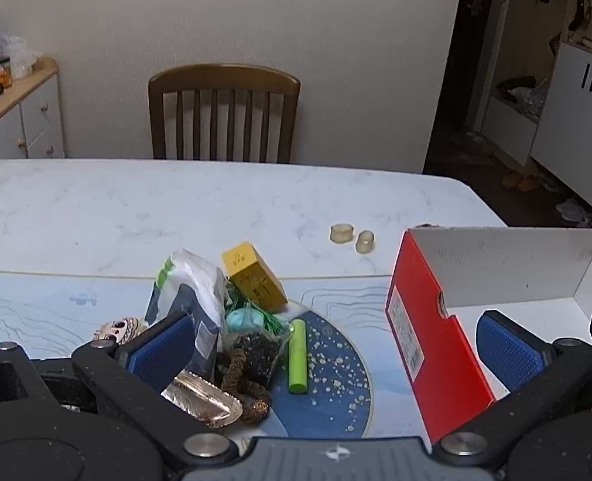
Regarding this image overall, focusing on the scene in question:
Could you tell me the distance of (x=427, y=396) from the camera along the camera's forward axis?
0.36m

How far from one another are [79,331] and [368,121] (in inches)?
49.02

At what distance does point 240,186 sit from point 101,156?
91.8 centimetres

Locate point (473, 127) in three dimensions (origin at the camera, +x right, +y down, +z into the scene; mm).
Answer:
(1354, -861, 3095)

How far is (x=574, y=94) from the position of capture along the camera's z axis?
2057 mm

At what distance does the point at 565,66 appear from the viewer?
6.859ft

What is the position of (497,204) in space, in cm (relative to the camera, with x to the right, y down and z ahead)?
(115.4, -19.9, 233.3)

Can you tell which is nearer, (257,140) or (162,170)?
(162,170)

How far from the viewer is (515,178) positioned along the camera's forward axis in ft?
8.24

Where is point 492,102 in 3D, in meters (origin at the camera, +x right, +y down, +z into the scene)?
(1.446, -1.014, 2.912)

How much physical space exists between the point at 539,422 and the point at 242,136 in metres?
1.37

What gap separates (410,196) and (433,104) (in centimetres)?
89.4

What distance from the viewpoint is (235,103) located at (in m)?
1.30

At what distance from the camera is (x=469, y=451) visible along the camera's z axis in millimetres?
58

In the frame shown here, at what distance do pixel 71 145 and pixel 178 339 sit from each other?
4.748 feet

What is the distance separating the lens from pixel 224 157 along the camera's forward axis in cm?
138.9

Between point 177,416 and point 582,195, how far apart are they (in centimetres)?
261.1

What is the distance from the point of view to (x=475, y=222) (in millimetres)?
658

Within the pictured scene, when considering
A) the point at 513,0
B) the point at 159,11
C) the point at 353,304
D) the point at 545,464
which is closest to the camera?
the point at 545,464

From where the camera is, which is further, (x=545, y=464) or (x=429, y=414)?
(x=429, y=414)

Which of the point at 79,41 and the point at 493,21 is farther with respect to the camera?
the point at 493,21

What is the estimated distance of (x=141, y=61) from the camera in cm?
121.8

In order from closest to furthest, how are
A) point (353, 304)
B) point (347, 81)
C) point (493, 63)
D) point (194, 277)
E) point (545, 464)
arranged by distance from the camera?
point (545, 464) → point (194, 277) → point (353, 304) → point (347, 81) → point (493, 63)
